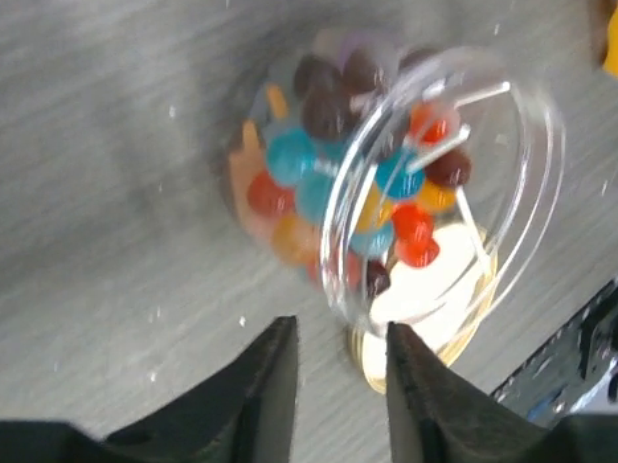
Q1. Does the point at [277, 359] appear deeper in the image than the point at [274, 201]? (yes/no)
A1. no

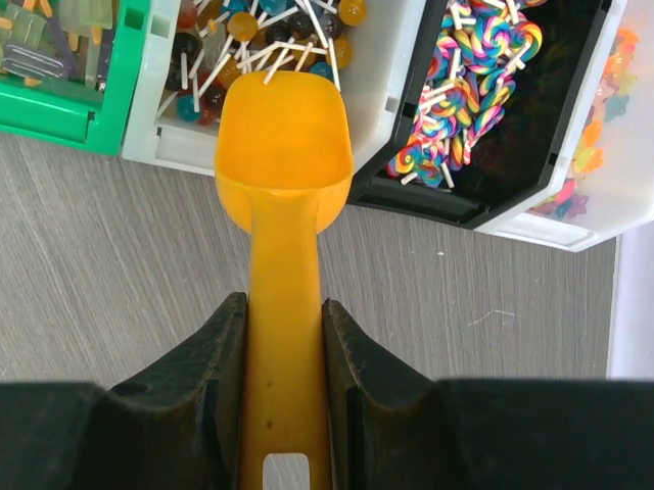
Q2. Does the point at [565, 267] appear deeper in the image than the point at [565, 159]? (yes/no)
A2. yes

